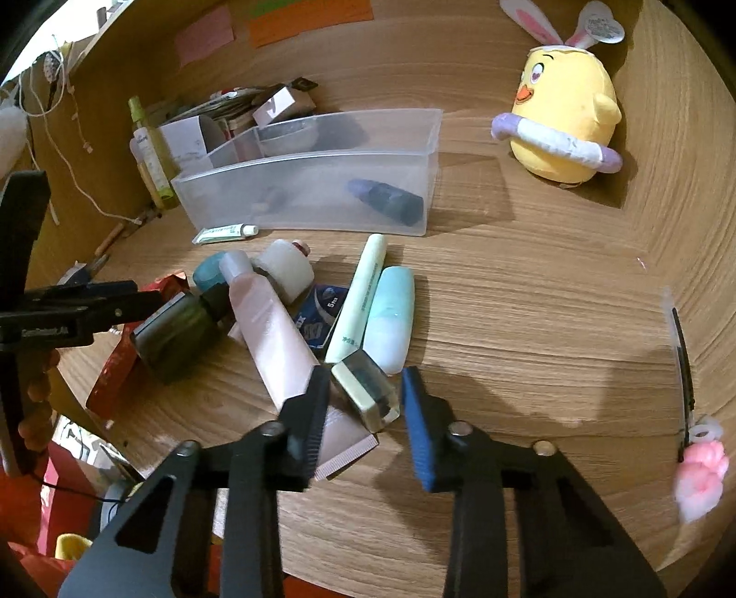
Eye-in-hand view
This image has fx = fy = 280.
distance to pixel (158,175) minus distance to pixel (134,299): 20cm
depth of pixel (367,119): 28cm
pixel (503,458) depth estimate: 6cm
estimated 3D distance, pixel (158,175) to pixel (263,150): 19cm
real distance pixel (367,119) to pixel (222,398): 32cm
less depth (pixel (263,150) vs pixel (384,183)): Pixel (384,183)
